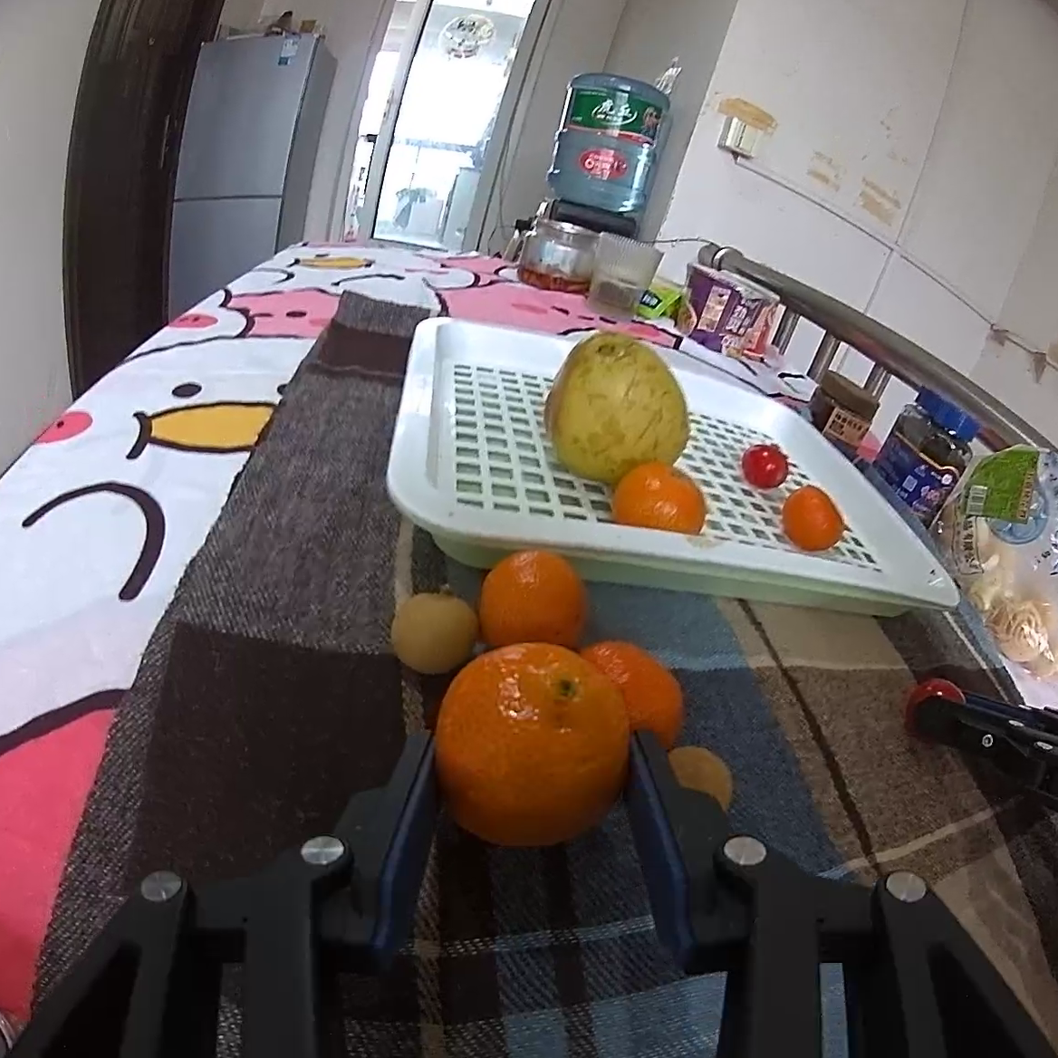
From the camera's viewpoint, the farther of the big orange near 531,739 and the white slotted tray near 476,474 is the white slotted tray.
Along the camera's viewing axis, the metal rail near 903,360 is 59.3 cm out.
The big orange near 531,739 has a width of 3.8 cm.
